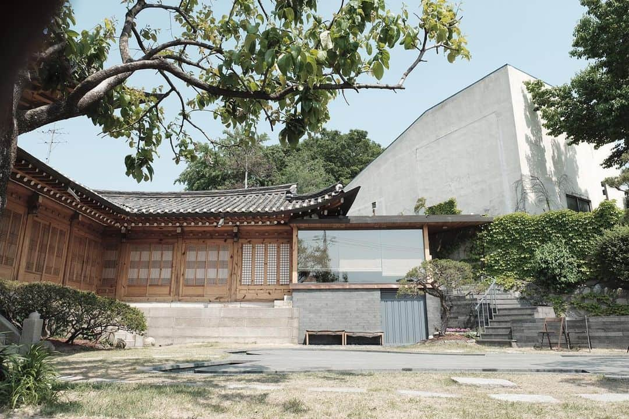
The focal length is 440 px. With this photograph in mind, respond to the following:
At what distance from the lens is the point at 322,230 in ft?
47.5

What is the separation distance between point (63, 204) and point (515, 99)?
1677 cm

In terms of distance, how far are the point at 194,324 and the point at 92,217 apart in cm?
484

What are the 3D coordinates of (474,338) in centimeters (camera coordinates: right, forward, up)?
(441, 1198, -354)

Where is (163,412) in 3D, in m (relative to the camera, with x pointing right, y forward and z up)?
(-1.04, 3.00, -1.40)

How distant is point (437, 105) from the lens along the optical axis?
21156mm

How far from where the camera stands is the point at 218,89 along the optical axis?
464cm

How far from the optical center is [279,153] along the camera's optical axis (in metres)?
39.2

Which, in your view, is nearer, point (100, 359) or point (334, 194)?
point (100, 359)

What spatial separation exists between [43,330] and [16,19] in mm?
9639

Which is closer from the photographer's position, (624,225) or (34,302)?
(34,302)

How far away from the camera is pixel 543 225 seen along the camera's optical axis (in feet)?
48.5

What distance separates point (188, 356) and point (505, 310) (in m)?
9.44

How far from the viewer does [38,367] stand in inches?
140

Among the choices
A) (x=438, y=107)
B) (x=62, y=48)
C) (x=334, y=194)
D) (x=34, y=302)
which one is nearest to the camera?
(x=62, y=48)

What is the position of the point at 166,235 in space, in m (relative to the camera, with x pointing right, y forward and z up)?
(-5.15, 15.20, -0.89)

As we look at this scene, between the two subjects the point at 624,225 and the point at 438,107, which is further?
the point at 438,107

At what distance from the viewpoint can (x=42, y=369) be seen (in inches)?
141

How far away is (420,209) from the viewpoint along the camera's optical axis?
2098cm

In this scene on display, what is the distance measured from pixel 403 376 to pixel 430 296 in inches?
350

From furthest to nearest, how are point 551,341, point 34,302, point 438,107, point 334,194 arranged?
1. point 438,107
2. point 334,194
3. point 551,341
4. point 34,302

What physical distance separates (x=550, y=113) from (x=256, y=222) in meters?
11.8

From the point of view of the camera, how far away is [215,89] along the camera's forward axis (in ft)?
15.2
